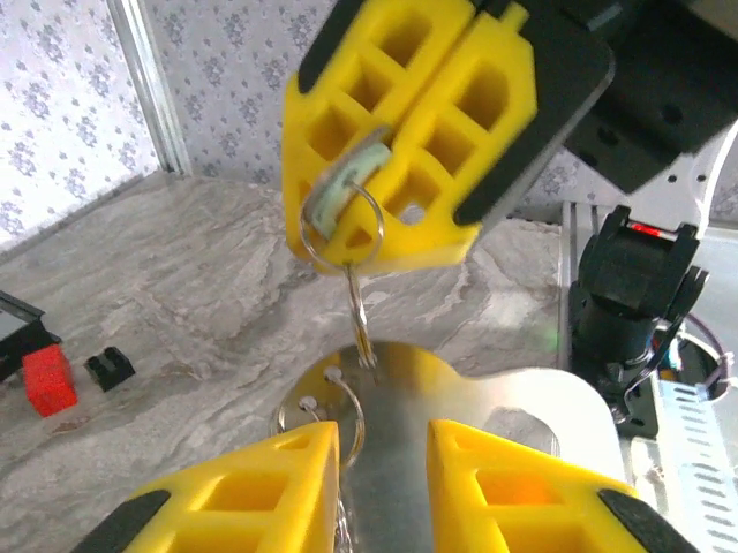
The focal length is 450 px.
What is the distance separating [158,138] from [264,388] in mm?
651

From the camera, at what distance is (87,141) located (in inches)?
28.82

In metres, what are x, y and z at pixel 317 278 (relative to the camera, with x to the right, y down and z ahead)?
(-0.070, 0.001, 0.559)

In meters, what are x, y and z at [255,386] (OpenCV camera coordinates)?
(-0.113, 0.103, 0.427)

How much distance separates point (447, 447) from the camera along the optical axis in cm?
7.6

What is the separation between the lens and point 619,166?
12.4 cm

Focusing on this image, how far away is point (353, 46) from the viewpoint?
9.1 centimetres

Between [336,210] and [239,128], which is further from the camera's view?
[239,128]

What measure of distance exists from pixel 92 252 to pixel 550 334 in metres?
0.599

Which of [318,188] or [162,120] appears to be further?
[162,120]

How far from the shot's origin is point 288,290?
54.1 cm

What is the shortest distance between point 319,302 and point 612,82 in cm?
44.0

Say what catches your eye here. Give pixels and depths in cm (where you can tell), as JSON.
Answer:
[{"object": "small pale greenish key", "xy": [344, 182], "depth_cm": 9.0}, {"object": "thin dark-silver wire keyring", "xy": [379, 218]}, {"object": "flat silver metal tag", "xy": [393, 497]}]

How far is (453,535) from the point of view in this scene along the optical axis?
6.5cm

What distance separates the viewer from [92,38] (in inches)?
28.14

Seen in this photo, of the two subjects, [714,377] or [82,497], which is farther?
[714,377]

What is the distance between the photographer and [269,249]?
612mm

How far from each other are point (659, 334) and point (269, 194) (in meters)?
0.579
